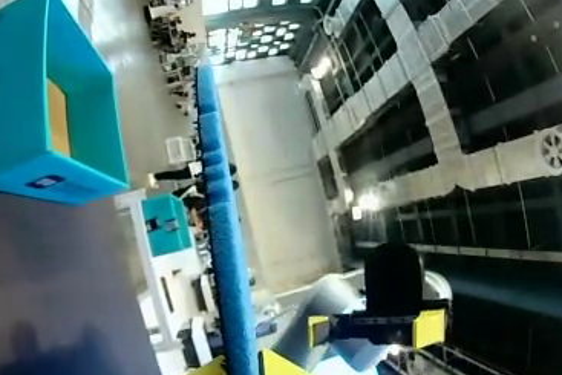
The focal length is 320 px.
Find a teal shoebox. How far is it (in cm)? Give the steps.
Pixel: (167, 222)
Edges: (161, 197), (172, 254)
Size in pixels = √((172 − 161)² + (254 − 197)²) = 58 px
Physical size ≈ 28.2 cm
Distance = focal length × physical size / size in pixels = 320 × 28.2 / 58 = 155.6 cm
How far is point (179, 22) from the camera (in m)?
7.527
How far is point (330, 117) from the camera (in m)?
9.031
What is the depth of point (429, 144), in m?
5.941
